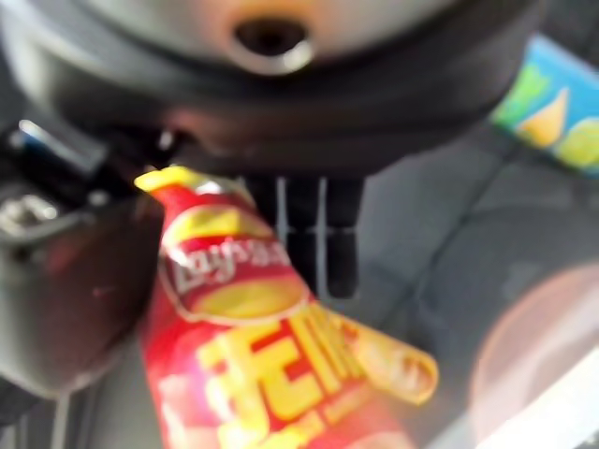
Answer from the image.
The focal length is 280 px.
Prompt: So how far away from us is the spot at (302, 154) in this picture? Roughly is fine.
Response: 7 cm

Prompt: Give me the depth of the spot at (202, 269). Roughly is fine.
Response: 7 cm

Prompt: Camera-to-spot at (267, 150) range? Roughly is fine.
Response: 6 cm

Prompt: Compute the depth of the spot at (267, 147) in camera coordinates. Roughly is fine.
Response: 6 cm

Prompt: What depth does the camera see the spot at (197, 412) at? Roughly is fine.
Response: 6 cm

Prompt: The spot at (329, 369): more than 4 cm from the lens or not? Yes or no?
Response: yes

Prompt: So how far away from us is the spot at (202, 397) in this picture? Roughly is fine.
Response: 6 cm

